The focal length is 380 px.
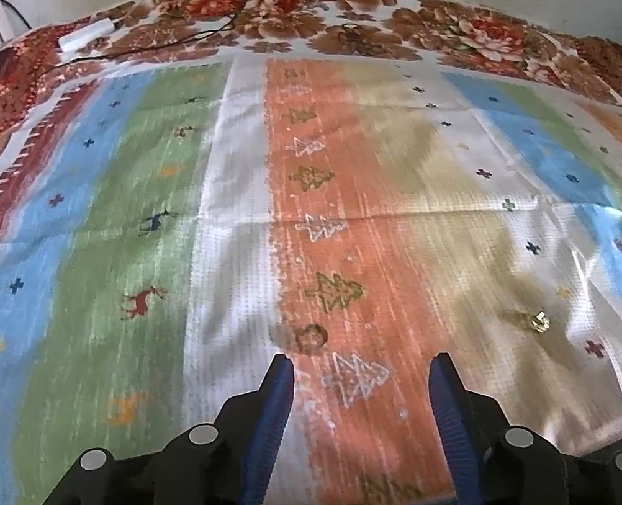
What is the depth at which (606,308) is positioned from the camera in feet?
0.863

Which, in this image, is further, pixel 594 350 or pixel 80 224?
pixel 80 224

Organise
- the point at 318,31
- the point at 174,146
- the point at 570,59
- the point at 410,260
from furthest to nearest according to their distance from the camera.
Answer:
the point at 570,59
the point at 318,31
the point at 174,146
the point at 410,260

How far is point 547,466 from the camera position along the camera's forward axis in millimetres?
57

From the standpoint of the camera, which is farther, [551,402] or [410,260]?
[410,260]

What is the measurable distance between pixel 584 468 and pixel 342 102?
1.651ft

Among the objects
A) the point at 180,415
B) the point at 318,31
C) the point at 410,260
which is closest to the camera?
the point at 180,415

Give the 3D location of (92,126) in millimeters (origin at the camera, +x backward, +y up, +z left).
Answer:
(-442, 172, 303)

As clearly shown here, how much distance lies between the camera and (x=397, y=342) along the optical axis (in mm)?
246

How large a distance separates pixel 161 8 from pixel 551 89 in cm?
95.1

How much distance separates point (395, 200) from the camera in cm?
34.8

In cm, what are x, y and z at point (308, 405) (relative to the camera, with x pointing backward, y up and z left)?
(-21.0, -8.9, 0.3)

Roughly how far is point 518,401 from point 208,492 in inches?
8.79

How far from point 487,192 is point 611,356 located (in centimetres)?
20.8

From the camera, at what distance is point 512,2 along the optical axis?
833 millimetres

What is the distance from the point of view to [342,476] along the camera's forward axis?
0.182m

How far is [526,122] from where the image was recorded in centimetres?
51.2

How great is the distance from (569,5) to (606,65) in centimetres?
23.6

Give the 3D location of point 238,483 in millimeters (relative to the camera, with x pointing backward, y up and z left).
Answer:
(-65, -45, 16)

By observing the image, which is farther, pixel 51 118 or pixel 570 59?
pixel 570 59

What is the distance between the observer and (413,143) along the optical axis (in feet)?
1.398

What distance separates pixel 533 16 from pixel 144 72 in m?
1.075

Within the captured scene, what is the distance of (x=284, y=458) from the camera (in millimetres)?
187
